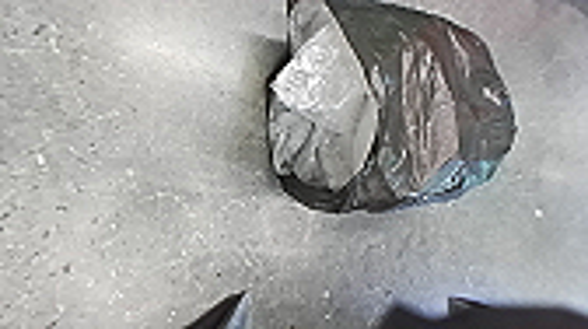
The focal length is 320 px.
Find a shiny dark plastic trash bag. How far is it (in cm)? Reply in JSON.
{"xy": [393, 131], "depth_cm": 33.2}
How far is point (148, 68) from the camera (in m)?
0.44
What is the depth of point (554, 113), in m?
0.87
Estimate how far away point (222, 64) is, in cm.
48.7
